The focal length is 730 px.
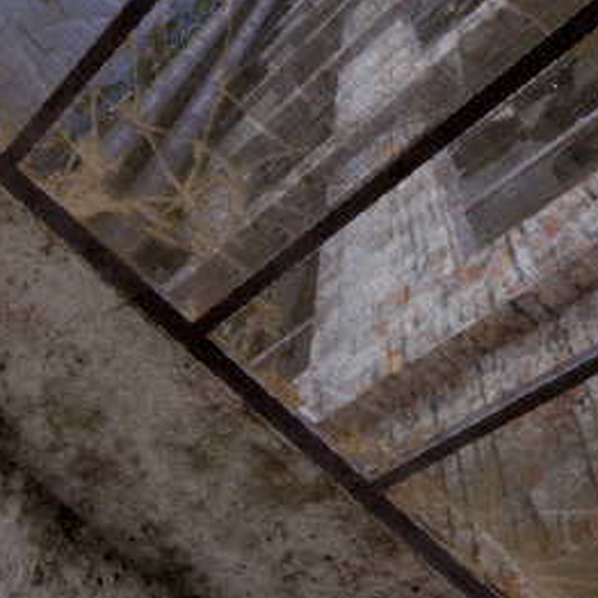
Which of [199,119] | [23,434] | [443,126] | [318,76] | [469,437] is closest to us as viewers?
[443,126]

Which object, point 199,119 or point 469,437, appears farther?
point 199,119

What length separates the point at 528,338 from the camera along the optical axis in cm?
406

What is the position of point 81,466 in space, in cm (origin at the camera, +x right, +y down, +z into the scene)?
(-73, 54, 240)

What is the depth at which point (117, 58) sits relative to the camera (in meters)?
16.0

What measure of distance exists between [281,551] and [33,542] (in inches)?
31.2

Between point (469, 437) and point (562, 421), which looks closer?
point (469, 437)

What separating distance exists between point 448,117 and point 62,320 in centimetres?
120

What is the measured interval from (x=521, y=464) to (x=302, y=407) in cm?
159

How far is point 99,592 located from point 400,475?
3.40 ft

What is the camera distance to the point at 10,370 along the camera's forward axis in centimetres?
221

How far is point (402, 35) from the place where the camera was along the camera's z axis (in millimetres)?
10703

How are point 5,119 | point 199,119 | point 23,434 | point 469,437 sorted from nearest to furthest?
1. point 469,437
2. point 23,434
3. point 5,119
4. point 199,119

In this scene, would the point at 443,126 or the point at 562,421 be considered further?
the point at 562,421

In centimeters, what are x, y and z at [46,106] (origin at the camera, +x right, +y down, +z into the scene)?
(-65, -50, 175)

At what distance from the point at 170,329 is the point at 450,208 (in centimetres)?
425

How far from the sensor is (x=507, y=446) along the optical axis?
3660 millimetres

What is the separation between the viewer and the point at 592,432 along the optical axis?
338cm

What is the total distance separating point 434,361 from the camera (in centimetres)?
426

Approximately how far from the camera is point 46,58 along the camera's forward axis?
44.5ft

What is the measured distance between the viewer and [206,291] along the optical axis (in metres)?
9.47

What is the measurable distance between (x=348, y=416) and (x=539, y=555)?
152 cm

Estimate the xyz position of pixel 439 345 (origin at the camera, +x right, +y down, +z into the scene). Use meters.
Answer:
(0.70, 0.21, 4.20)
